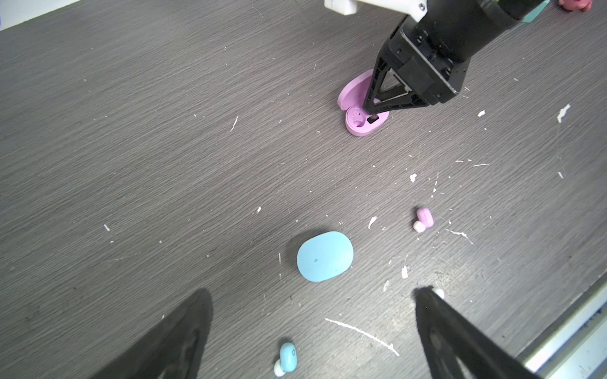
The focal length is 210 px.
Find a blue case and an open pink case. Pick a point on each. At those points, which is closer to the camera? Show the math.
Blue case: pixel (325, 256), depth: about 21.0 cm
Open pink case: pixel (358, 127), depth: about 26.5 cm
Compare the depths: 21.0 < 26.5
Closer: blue case
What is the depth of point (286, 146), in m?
0.275
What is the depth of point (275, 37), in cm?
33.0
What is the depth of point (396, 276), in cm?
23.0
